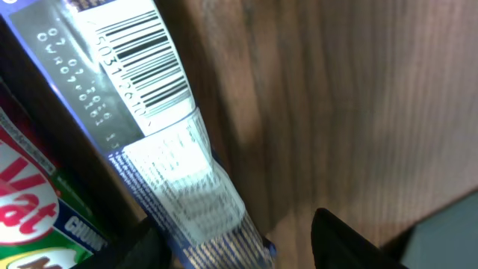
If a printer prints this photo starting from its top edge, which of the green packet at pixel (52, 237) or the Oreo packet at pixel (97, 42) gets printed first?
The Oreo packet.
Going from the top of the image toward the bottom, which do you get to later: the Oreo packet at pixel (97, 42) or the green packet at pixel (52, 237)?
The green packet.
Which way should the green packet at pixel (52, 237) be pushed to move it toward the middle of the photo, right or left?
Right.
If someone slid the green packet at pixel (52, 237) farther out on the gripper's same side, would it move right or left as seen by the camera?
Left.
